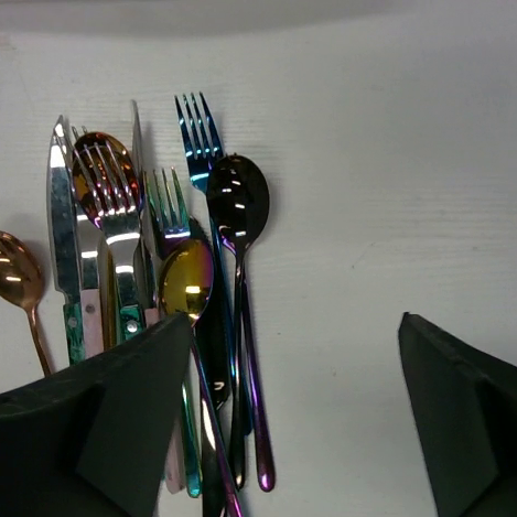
1. Reading the camera's view from left to right, is the gripper reached after the teal-handled knife at 60,201?
a) yes b) no
a) yes
2. If a curtain were drawn across the photo starting from the left edge, would the copper spoon at 1,259 be hidden before the centre is?
a) no b) yes
b) yes
3. Which side of centre would the copper spoon at 1,259 appear on in a copy of this photo wrongly mirrored left-to-right twice, left or right?
a) left b) right
a) left
